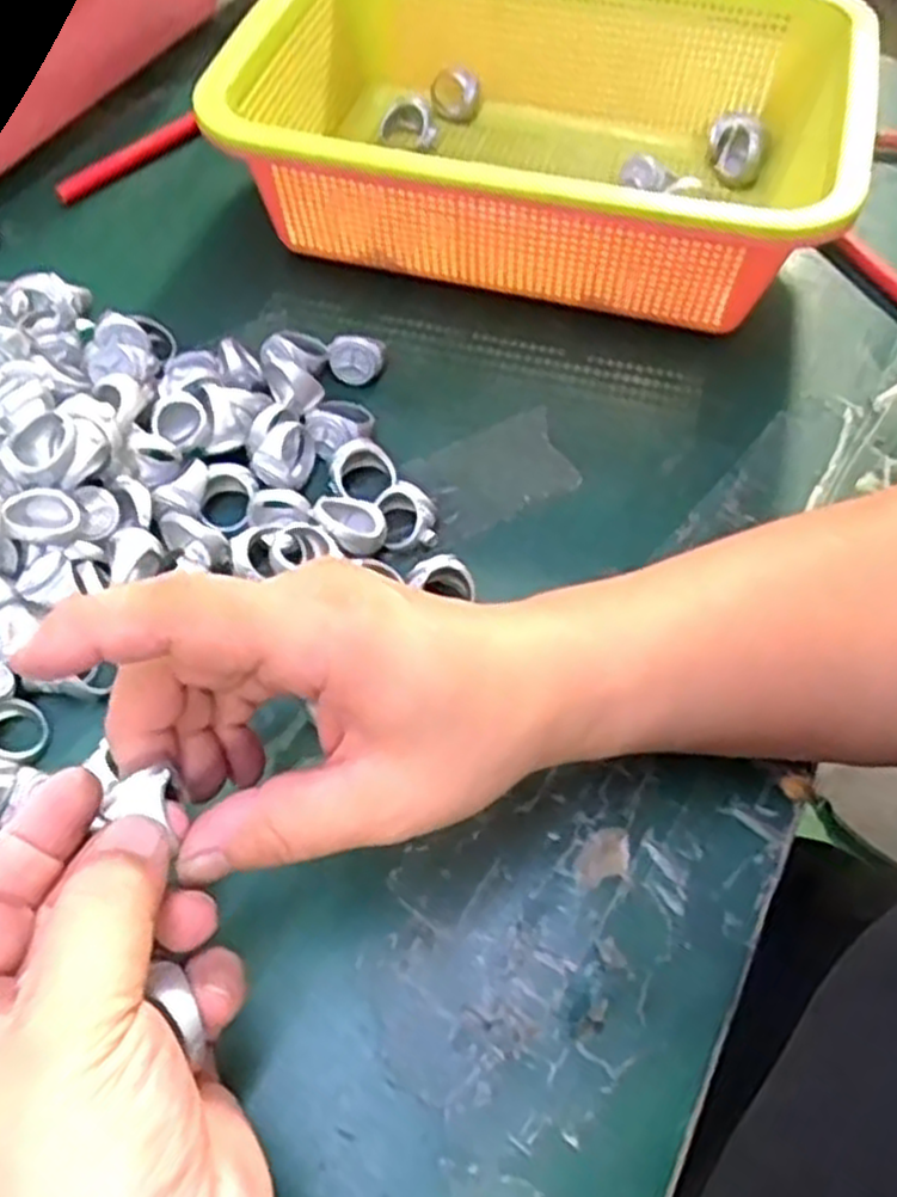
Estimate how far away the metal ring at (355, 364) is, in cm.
39.6
